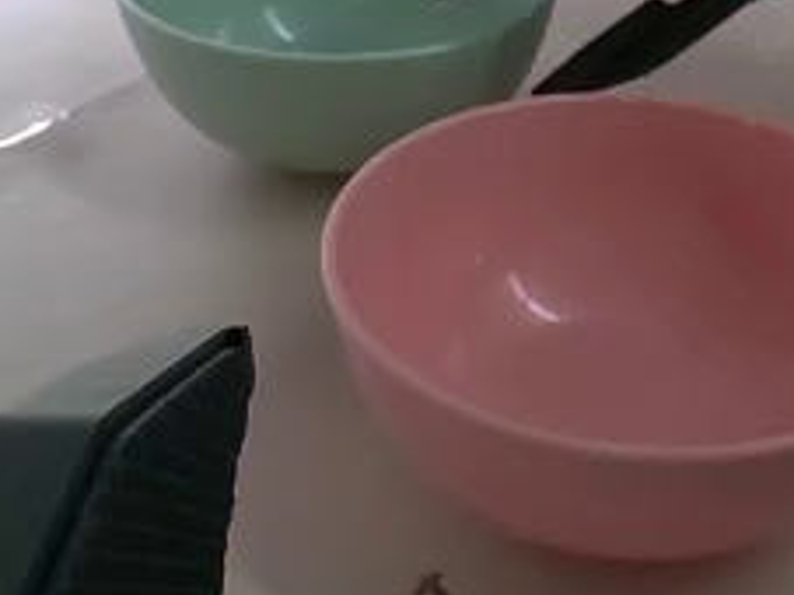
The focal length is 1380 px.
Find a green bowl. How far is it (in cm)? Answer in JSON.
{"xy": [278, 12], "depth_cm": 45.1}
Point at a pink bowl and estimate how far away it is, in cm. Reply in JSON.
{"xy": [645, 327], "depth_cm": 34.1}
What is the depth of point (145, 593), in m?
0.077
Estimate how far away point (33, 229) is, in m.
0.393
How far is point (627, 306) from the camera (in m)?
0.346
